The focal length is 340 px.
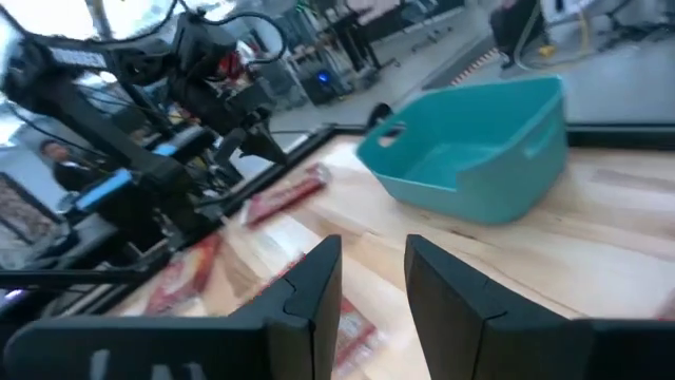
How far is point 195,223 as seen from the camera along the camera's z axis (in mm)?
675

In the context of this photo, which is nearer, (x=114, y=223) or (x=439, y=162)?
(x=439, y=162)

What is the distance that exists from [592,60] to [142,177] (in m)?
2.843

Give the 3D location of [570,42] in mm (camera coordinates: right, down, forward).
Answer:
(1832, -1205, 2731)

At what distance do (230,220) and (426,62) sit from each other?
164.34 inches

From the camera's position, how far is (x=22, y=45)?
1.769ft

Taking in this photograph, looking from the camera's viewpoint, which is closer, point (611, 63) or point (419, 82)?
point (611, 63)

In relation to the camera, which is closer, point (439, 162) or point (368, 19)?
point (439, 162)

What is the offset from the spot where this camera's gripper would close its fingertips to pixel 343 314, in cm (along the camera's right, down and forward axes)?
(-1.0, 9.2, 20.4)

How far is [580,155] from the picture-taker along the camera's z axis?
33.2 centimetres

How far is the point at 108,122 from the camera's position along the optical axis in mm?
635

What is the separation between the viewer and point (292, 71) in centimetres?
509.0

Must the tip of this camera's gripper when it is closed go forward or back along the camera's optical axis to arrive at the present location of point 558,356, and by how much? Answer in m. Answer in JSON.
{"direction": "back", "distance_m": 0.069}

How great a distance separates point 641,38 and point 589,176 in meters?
2.790

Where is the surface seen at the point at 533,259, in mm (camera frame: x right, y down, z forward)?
(150, 52, 268)

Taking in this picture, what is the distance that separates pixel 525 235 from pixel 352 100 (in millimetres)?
4535

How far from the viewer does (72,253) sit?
2.872ft

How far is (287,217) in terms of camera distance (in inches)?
21.99

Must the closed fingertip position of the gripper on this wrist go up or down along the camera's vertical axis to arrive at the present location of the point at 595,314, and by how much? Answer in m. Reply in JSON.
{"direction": "down", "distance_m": 0.058}

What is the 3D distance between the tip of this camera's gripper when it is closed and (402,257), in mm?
245

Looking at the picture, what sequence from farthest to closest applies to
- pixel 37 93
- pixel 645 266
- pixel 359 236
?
pixel 37 93
pixel 359 236
pixel 645 266

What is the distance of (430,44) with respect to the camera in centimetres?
491.4

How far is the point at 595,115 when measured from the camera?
5.990ft

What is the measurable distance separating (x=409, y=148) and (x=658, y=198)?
26.3cm

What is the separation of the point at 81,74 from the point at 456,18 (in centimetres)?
557.4

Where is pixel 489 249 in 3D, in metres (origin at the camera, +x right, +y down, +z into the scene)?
(0.128, 0.050, 0.297)

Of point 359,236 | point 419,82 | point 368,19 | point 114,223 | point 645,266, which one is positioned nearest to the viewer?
point 645,266
